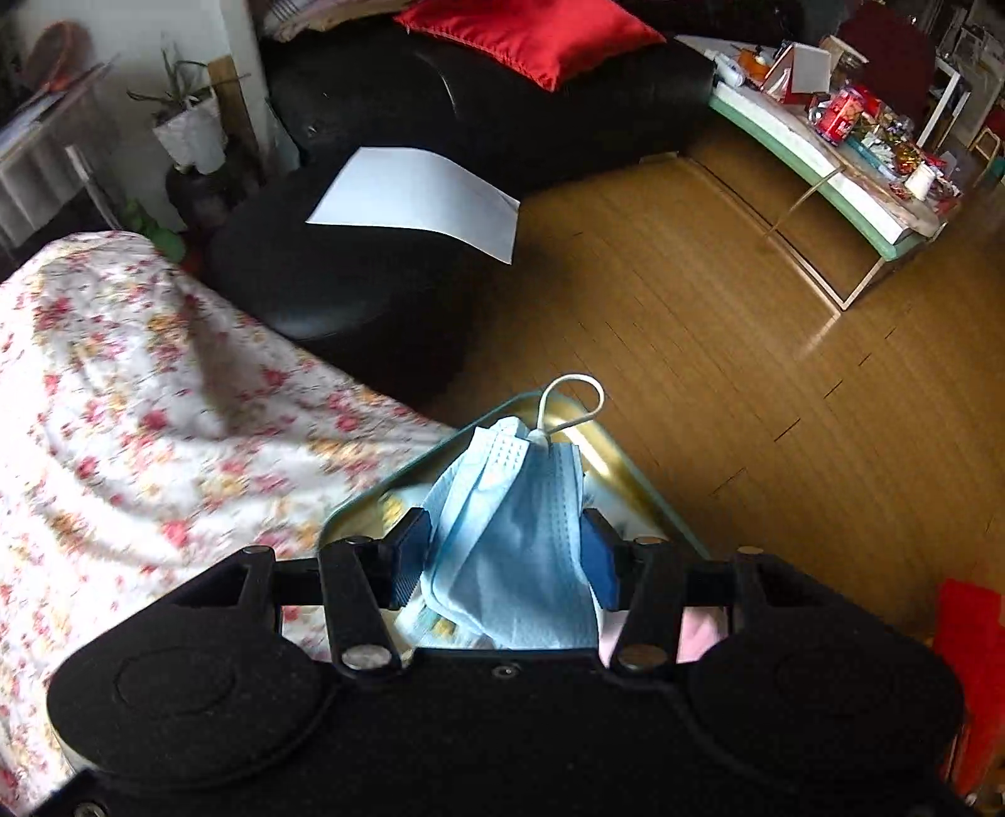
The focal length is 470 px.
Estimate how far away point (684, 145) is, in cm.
104.2
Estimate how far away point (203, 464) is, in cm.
27.6
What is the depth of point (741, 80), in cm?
84.5
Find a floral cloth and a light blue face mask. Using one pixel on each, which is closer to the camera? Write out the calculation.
Floral cloth: at (169, 435), depth ≈ 27.7 cm
Light blue face mask: at (504, 571), depth ≈ 12.1 cm
Comparison: 12.1 < 27.7
Answer: light blue face mask
